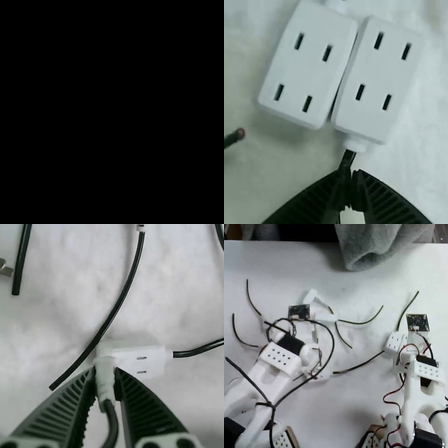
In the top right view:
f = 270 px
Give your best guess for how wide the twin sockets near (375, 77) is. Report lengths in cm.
About 3 centimetres, judging by the image.

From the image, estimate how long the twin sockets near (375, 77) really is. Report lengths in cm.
Probably 5 centimetres.

